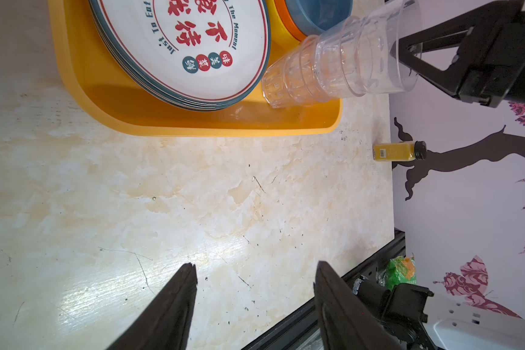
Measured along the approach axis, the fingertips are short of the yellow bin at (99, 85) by 0.156 m.
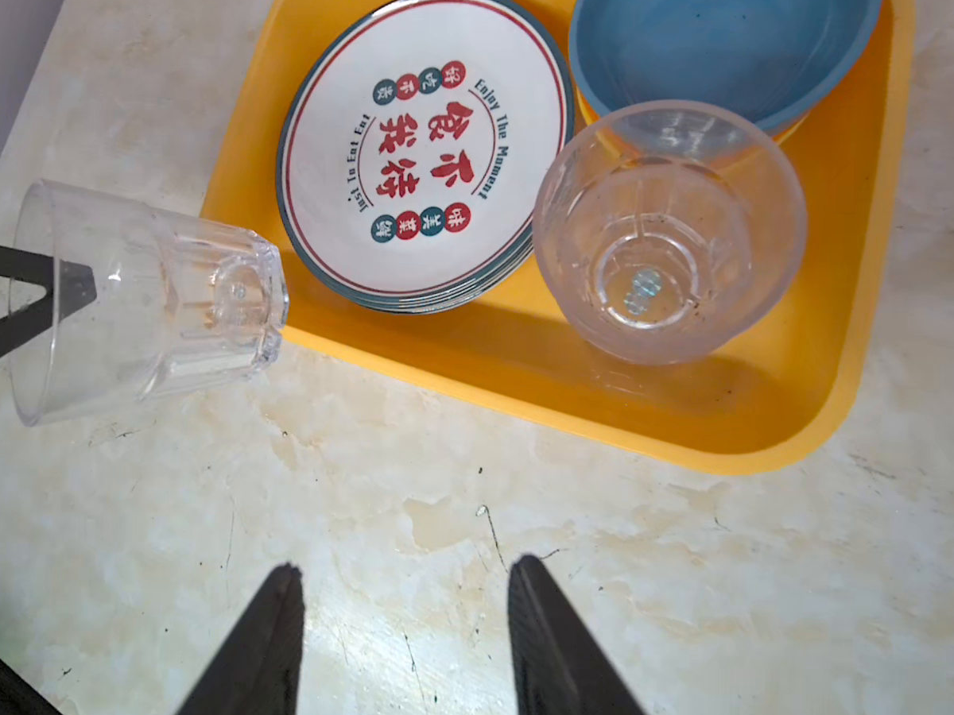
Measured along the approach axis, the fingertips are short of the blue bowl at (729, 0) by 0.225 m.
